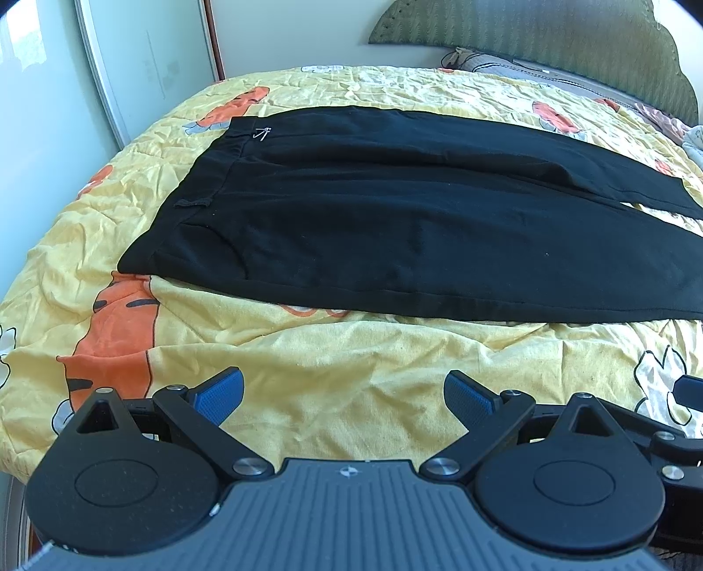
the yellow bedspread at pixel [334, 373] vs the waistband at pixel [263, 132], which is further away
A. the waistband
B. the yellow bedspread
A
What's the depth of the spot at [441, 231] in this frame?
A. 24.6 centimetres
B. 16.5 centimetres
A
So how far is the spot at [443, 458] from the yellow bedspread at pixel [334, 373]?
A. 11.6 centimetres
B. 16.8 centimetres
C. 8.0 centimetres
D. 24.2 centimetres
A
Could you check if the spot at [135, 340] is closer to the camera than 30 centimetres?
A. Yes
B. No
A
